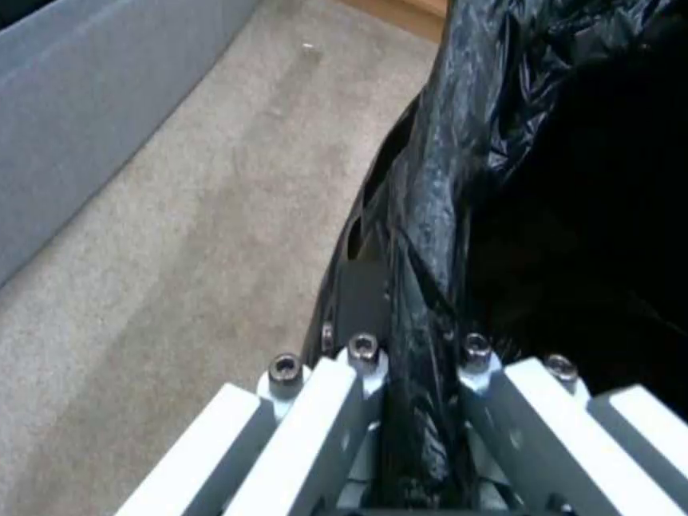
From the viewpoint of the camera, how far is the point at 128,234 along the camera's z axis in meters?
0.544

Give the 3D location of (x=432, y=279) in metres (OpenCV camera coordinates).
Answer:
(0.023, 0.004, 0.100)

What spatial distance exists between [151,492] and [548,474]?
0.071 meters

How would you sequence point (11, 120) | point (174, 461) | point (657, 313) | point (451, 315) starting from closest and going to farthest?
point (174, 461)
point (451, 315)
point (657, 313)
point (11, 120)

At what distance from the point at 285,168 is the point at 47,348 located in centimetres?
36.6

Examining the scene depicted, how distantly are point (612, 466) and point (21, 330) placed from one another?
57.4 cm

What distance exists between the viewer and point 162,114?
2.126 ft

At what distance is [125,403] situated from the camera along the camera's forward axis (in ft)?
1.440

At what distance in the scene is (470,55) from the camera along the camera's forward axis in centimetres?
11.5

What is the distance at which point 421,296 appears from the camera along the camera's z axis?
0.099m

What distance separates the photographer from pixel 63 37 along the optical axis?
45.2 cm

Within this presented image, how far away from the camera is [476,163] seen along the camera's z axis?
0.109 m

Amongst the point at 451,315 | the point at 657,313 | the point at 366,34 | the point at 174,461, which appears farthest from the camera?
the point at 366,34

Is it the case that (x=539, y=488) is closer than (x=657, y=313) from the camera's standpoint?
Yes

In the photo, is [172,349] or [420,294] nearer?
[420,294]

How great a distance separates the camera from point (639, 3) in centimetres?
15.0

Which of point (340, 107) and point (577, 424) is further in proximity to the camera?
point (340, 107)

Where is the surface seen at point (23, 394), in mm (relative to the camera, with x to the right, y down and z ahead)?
(-342, 109, 427)

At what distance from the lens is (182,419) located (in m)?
0.439

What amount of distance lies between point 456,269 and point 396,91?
77.6 centimetres

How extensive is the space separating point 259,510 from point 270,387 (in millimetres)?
31

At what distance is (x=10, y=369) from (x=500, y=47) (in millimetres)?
540

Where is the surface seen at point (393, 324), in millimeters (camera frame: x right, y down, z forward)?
(13, 13, 100)
